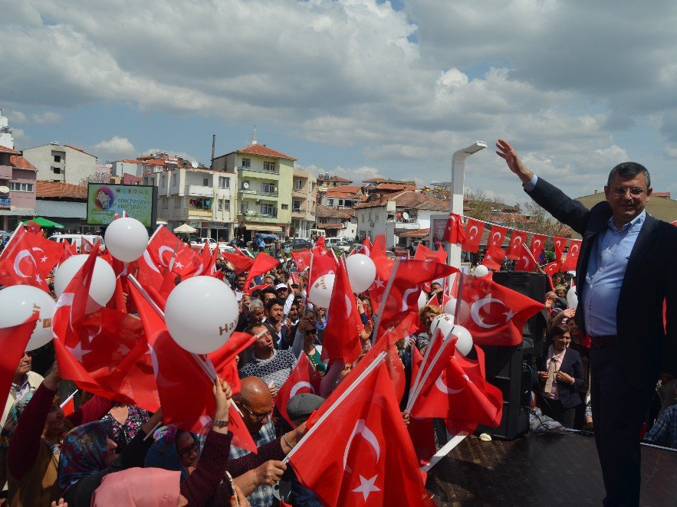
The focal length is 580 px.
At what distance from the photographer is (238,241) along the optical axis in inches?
2464

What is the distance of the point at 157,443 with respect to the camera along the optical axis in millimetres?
3162

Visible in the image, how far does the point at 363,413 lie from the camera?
10.5 ft

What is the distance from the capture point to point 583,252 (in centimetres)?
341

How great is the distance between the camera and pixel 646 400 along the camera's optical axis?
317 cm

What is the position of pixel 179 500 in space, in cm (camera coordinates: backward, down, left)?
(-265, 113, 72)

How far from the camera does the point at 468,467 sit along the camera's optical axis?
15.1 ft

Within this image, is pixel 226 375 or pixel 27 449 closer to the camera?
pixel 27 449

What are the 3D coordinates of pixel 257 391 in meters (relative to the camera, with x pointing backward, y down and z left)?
(-3.61, 0.86, 0.51)

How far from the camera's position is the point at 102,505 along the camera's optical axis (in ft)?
8.15

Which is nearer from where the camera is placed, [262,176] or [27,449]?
[27,449]

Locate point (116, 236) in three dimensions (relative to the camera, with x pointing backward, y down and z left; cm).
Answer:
(-652, -19, 249)

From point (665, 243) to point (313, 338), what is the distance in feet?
12.4

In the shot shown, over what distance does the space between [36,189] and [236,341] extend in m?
61.7

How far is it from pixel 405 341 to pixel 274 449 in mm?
2409

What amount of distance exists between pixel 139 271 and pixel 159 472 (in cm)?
605

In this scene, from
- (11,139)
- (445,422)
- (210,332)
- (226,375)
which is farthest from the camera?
(11,139)

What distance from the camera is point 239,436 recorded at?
3.13 m

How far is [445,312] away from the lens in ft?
22.6

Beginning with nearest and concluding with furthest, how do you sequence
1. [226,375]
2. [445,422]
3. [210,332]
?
[210,332], [226,375], [445,422]

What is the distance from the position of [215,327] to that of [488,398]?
8.48 ft

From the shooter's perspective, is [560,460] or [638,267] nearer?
[638,267]

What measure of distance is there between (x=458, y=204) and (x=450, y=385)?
14.6ft
